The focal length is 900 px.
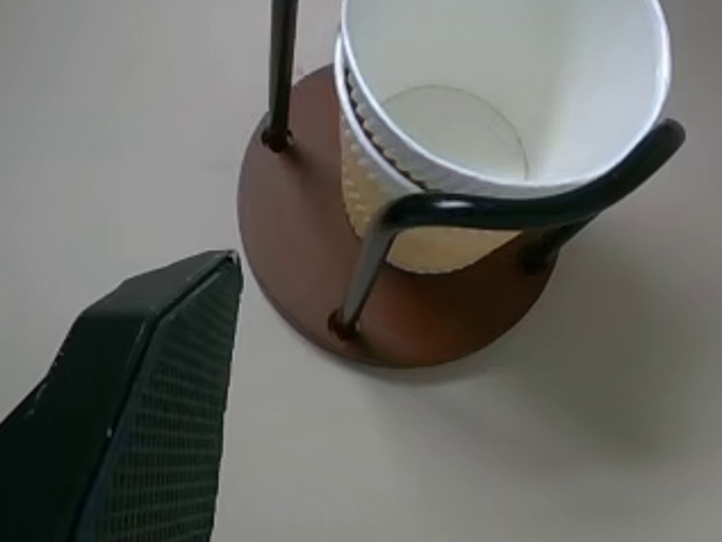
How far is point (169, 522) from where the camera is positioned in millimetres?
80

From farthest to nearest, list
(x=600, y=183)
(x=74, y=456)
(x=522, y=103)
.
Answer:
(x=522, y=103) > (x=600, y=183) > (x=74, y=456)

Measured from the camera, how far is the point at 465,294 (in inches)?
11.36

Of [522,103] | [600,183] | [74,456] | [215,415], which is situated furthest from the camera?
[522,103]

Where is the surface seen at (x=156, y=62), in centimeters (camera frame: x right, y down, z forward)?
(-6.9, -7.0, 30.1)

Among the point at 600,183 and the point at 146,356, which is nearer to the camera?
the point at 146,356

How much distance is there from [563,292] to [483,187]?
115 mm

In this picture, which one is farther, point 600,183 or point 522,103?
point 522,103

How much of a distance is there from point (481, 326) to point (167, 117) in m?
0.123

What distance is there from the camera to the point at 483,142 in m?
0.266

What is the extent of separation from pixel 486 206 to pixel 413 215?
0.015m

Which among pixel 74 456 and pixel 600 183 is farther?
pixel 600 183

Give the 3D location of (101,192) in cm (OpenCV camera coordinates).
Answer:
(-8.2, -2.5, 28.9)

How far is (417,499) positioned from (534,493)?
0.036m

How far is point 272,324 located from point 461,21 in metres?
0.110

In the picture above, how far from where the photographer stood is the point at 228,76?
303 mm

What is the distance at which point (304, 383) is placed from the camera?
0.281 metres

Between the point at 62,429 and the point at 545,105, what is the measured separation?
20.2cm

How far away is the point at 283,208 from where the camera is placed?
0.286 meters

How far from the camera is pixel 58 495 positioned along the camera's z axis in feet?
0.211

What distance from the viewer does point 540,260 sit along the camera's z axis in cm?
28.6

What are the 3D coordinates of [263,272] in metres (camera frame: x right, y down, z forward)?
(-0.030, 0.000, 0.282)

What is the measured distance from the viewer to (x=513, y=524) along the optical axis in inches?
10.93
